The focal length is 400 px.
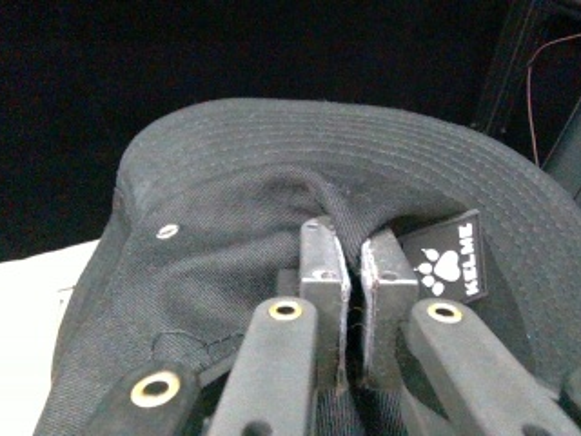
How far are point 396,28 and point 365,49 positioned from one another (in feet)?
0.329

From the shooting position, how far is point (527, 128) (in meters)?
1.236

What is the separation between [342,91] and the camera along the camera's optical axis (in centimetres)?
113.8

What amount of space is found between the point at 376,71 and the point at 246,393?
47.20 inches

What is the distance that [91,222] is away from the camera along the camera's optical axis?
1.140 m

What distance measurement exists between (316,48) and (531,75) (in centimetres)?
68.1

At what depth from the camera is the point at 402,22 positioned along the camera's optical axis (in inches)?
41.61

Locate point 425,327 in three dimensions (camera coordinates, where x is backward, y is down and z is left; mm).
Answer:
(-65, 18, -23)

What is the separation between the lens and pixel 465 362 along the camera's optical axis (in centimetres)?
5.7

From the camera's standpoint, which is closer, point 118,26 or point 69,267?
point 118,26

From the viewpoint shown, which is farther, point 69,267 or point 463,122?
point 463,122

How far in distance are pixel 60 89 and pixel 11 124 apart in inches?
5.36

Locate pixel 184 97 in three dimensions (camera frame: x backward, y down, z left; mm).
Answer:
(-991, -301, 264)

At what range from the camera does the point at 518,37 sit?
1098 millimetres

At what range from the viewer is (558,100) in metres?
1.128

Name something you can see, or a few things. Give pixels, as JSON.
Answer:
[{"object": "small paw-print label", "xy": [449, 264]}]

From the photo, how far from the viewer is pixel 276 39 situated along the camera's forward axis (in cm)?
97.4

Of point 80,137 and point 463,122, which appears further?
point 463,122
